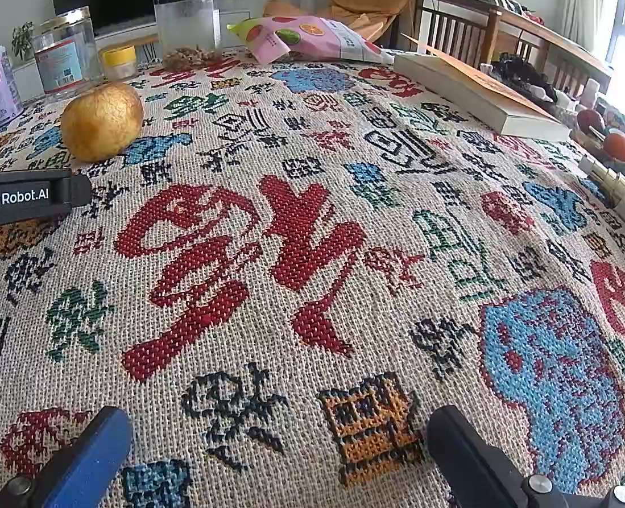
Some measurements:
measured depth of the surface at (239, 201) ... 18.6 centimeters.
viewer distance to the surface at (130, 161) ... 22.0 centimeters.
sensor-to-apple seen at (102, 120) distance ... 19.7 centimeters.
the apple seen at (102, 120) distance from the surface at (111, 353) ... 16.9 centimeters.
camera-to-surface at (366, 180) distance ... 21.0 centimeters.
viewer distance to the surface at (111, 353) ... 11.6 centimeters.
